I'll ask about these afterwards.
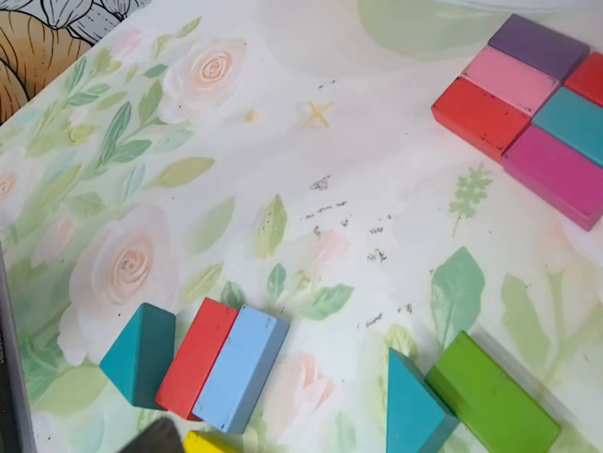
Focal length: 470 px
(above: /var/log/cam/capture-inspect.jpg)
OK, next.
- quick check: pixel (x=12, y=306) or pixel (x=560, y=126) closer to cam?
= pixel (x=560, y=126)
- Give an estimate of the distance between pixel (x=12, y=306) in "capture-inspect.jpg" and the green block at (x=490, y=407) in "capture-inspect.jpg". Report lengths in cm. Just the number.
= 38.5
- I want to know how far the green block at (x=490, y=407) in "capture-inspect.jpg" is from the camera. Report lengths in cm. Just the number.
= 21.1
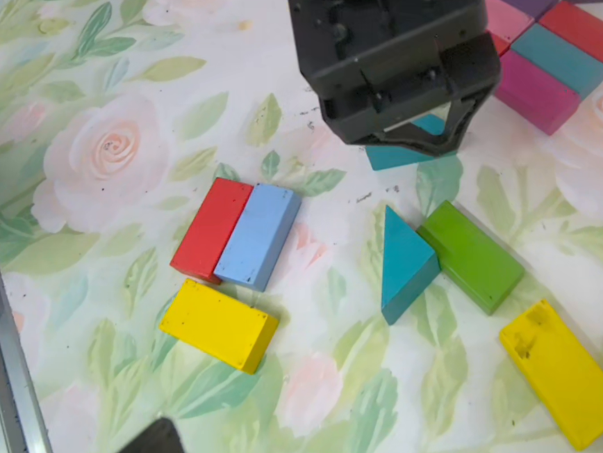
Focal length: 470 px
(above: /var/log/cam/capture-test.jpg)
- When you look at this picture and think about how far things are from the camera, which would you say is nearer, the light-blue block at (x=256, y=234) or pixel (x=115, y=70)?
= light-blue block at (x=256, y=234)
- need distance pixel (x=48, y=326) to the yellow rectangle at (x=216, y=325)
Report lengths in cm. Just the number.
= 12.0
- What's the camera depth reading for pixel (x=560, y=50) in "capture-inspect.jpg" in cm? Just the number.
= 25.5
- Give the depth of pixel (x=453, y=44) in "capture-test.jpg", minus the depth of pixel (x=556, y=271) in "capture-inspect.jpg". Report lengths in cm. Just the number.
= -7.4
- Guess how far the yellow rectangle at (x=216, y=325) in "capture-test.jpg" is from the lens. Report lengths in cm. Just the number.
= 28.4
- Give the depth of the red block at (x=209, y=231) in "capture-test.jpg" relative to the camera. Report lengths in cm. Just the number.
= 30.7
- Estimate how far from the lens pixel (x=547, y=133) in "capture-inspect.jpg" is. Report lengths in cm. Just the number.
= 24.1
